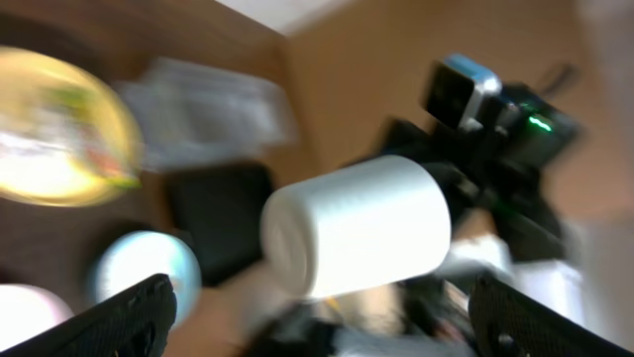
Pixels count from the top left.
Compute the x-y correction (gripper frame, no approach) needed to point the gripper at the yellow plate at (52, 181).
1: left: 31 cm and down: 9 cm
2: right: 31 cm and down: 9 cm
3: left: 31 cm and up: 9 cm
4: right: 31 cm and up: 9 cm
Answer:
1: left: 31 cm and down: 9 cm
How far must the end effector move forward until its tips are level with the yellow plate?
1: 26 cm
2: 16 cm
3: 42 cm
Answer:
1: 26 cm
